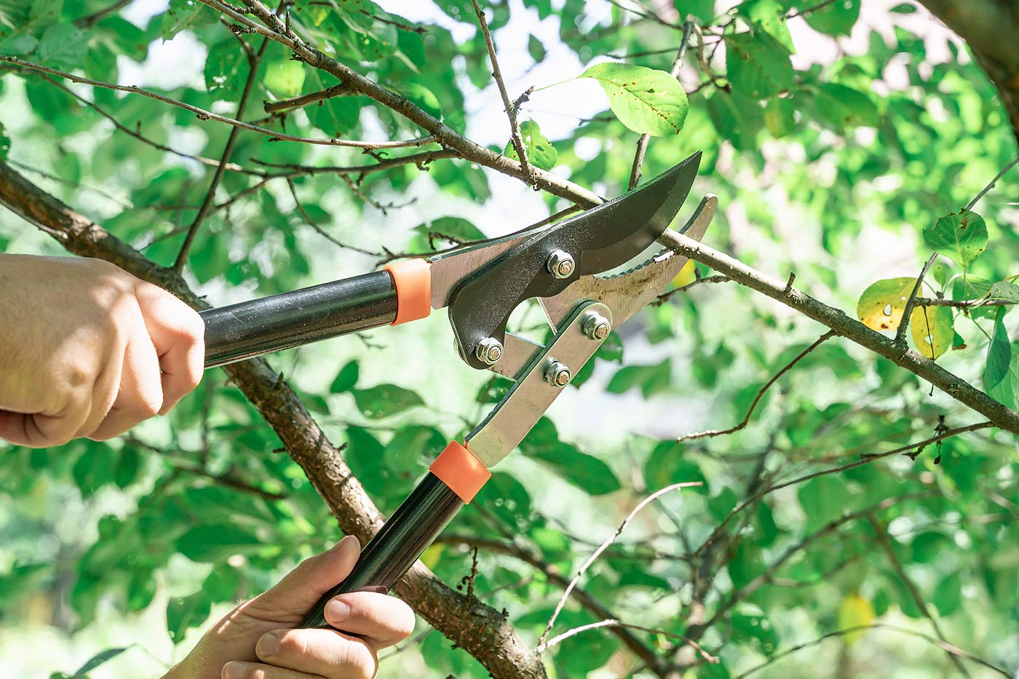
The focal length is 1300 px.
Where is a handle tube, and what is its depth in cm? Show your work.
Pixel: (298, 318)
Opposite edges: (205, 340), (394, 294)
Span in the image = sqrt((394 - 205)^2 + (340 - 294)^2) = 195 px
Physical span: about 8.8 cm
Depth = focal length * physical span / span in the image = 1300 * 8.8 / 195 = 58.7 cm
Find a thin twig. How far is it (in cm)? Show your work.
Pixel: (837, 470)
Opposite edges: (696, 552), (990, 423)
Span in the image = sqrt((990 - 696)^2 + (552 - 423)^2) = 321 px
Physical span: about 17.3 cm
Depth = focal length * physical span / span in the image = 1300 * 17.3 / 321 = 70.1 cm
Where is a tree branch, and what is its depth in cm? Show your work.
Pixel: (222, 160)
Opposite edges: (180, 270), (267, 38)
Span in the image = sqrt((267 - 180)^2 + (270 - 38)^2) = 248 px
Physical span: about 14.3 cm
Depth = focal length * physical span / span in the image = 1300 * 14.3 / 248 = 75.0 cm
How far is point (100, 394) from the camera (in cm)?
51.3
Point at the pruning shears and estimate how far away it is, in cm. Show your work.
Pixel: (483, 336)
Opposite edges: (303, 622), (715, 198)
Span in the image = sqrt((715 - 303)^2 + (622 - 198)^2) = 591 px
Physical span: about 29.2 cm
Depth = focal length * physical span / span in the image = 1300 * 29.2 / 591 = 64.2 cm
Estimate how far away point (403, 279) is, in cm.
60.6
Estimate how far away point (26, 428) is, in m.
0.52
